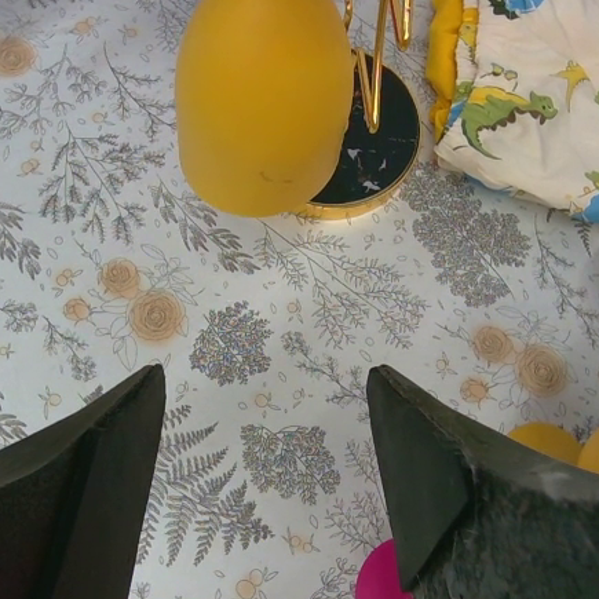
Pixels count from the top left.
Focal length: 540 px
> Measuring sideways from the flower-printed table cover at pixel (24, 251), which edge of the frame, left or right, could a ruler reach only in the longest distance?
Right.
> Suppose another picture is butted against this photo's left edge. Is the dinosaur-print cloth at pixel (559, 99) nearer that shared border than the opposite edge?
No.
